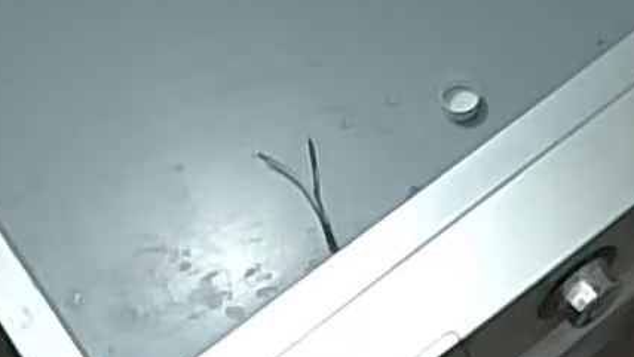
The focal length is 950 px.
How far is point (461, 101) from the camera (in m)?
0.607
